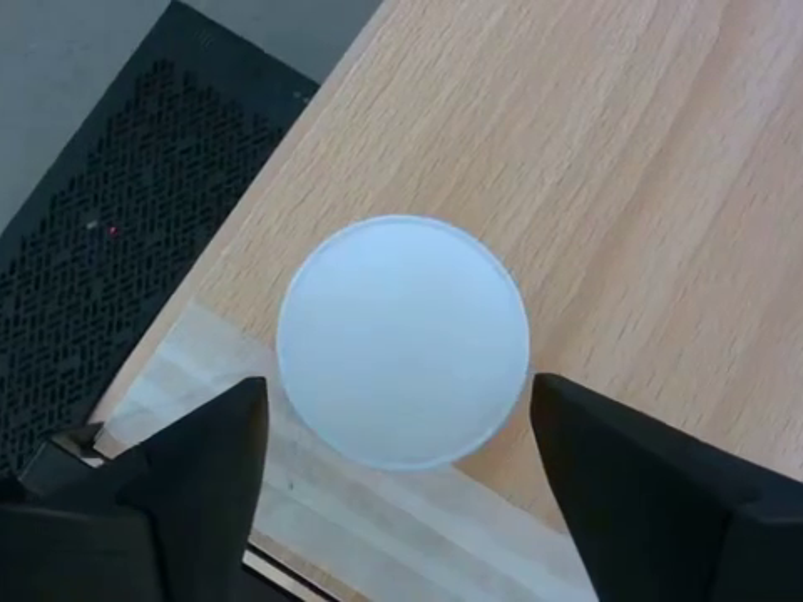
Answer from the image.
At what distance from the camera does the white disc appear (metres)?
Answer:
0.094 metres or so.
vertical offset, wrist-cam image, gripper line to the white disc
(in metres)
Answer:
You need 0.021 metres up.
